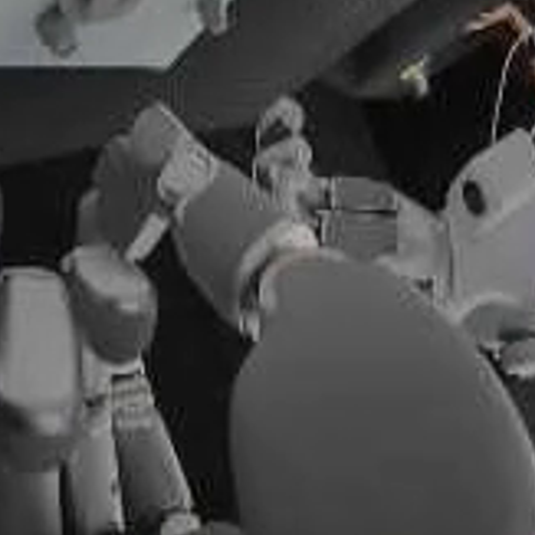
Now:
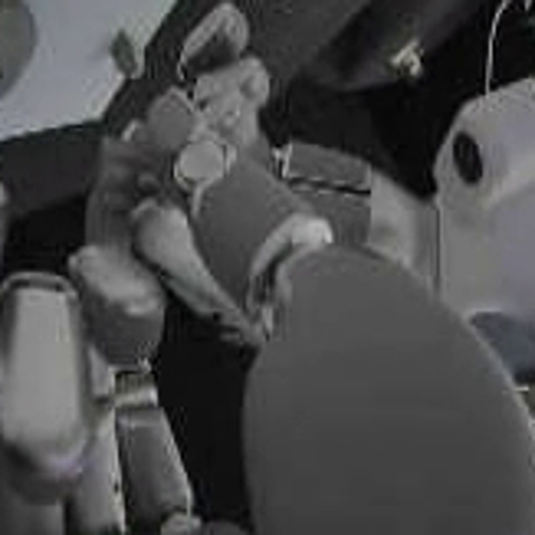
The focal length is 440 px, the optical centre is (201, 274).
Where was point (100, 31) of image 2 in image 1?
out of view
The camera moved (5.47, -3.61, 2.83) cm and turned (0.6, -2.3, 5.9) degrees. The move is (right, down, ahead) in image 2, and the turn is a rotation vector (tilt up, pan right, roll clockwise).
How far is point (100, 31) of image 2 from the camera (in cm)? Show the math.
In image 1: out of view, so can't triangulate
Depth ~ 26.0 cm
